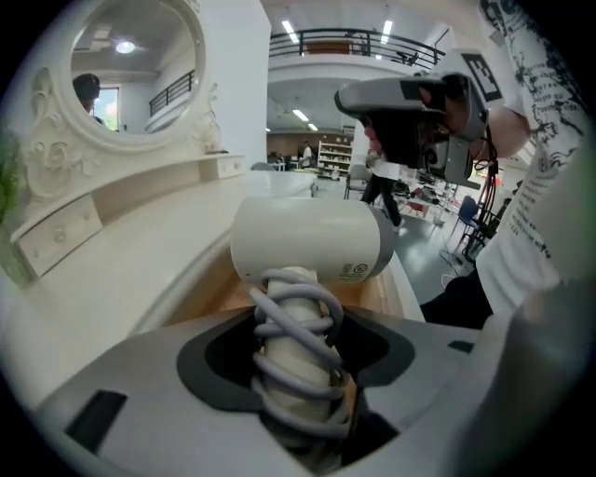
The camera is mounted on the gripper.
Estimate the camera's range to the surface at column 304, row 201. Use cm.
9.0

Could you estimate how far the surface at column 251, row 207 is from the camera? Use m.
0.085

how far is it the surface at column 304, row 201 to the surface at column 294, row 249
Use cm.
3.3

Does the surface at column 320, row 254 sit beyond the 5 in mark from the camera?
nope

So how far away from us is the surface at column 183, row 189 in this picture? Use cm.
34.5

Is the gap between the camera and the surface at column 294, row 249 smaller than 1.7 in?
nope

